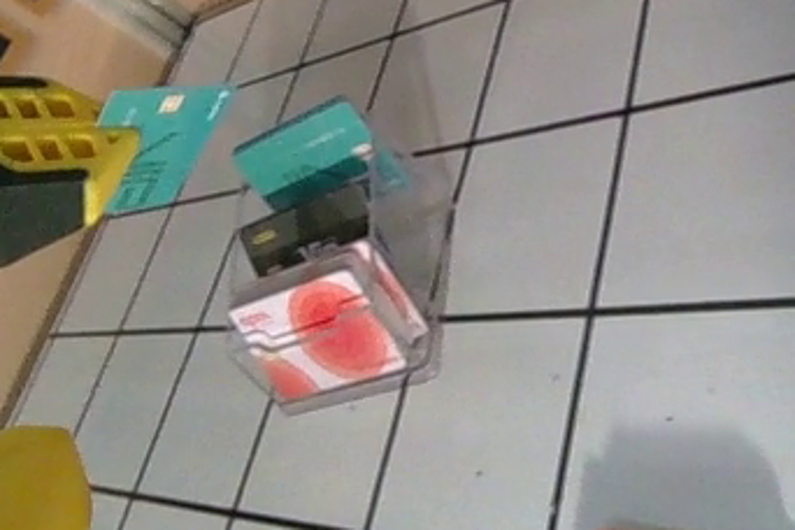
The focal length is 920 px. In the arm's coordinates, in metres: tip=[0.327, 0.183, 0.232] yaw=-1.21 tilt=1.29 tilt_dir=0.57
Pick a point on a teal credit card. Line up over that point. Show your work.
Teal credit card: pixel (168, 140)
Where the gripper would land: below the image
Gap right in the image ≈ -0.228 m
Gap up in the image ≈ 0.222 m
Image right, in the arm's axes = (cos(yaw), sin(yaw)) = (cos(-1.21), sin(-1.21)) = (0.353, -0.936)
Image up, in the arm's axes = (-sin(yaw), cos(yaw)) = (0.936, 0.353)
Move = gap right * image right + gap up * image up = -0.228 * (0.353, -0.936) + 0.222 * (0.936, 0.353) = (0.127, 0.292) m
Goal = tip + move = (0.327, 0.183) + (0.127, 0.292) = (0.454, 0.475) m
Length of the move = sqrt(0.127^2 + 0.292^2) = 0.318 m
Lined up already (within 0.02 m)? 0.318 >= 0.02, so no
